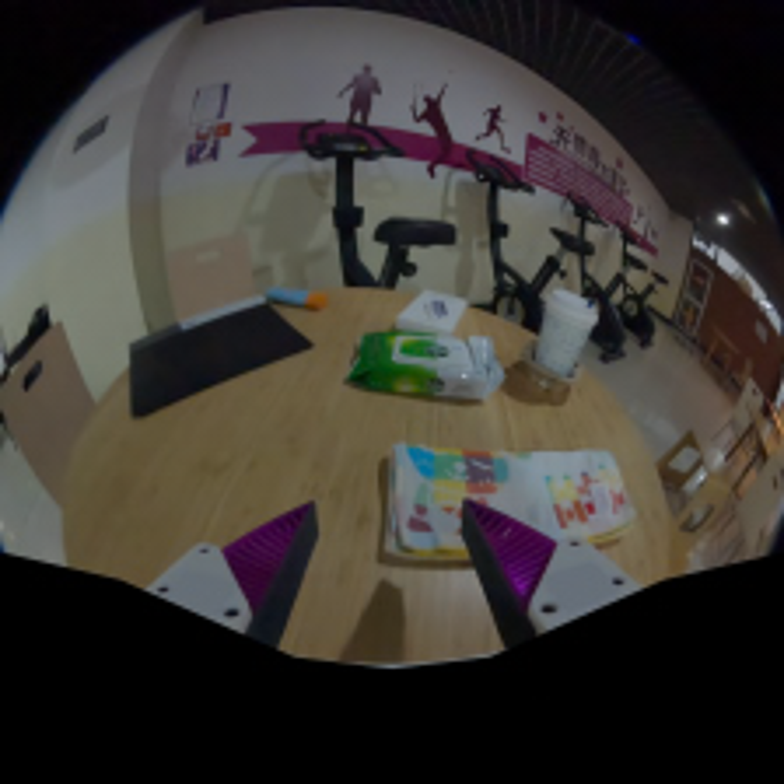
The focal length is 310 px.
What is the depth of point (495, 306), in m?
1.980
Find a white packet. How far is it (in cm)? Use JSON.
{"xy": [435, 313], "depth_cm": 59.0}
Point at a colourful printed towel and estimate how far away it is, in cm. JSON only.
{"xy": [502, 498], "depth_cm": 28.1}
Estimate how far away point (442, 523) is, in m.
0.256
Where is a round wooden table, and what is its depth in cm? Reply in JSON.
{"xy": [246, 474], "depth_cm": 28.8}
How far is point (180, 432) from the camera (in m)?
0.315
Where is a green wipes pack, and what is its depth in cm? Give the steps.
Location: (421, 365)
Endpoints: (356, 358), (503, 372)
Size in pixels = √((503 − 356)² + (372 − 358)²) = 148 px
Actual size ≈ 21.0 cm
Depth = focal length × actual size / size in pixels = 310 × 21.0 / 148 = 44.0 cm
